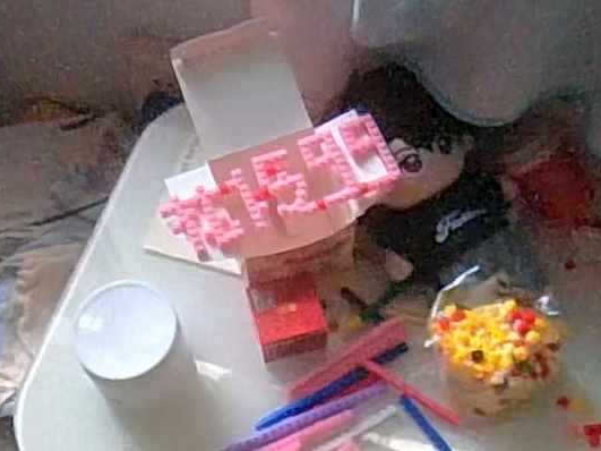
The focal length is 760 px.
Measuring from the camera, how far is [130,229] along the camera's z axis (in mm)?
663

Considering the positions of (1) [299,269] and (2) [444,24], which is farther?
(1) [299,269]

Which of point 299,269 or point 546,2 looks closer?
point 546,2

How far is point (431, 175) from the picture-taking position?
603 millimetres

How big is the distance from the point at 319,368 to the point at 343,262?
88 millimetres

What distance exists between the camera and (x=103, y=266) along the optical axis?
0.64 m

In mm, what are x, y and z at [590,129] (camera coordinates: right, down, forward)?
(216, -71, 572)

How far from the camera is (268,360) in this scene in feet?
1.98

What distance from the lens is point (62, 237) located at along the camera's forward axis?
827 mm

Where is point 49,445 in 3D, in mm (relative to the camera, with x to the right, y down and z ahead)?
(-198, 173, 592)

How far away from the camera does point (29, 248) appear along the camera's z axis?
817 millimetres

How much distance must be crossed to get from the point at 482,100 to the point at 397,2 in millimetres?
102

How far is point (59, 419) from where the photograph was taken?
601 mm

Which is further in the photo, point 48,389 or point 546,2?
point 48,389

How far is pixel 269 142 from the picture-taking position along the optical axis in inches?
23.50

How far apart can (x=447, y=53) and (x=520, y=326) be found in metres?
0.20

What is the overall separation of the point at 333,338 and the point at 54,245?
364 millimetres

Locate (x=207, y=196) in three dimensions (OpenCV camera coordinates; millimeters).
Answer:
(-70, -22, 574)

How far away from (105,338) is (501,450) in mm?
309

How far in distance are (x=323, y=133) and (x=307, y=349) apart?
173mm

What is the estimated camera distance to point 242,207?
0.57 metres
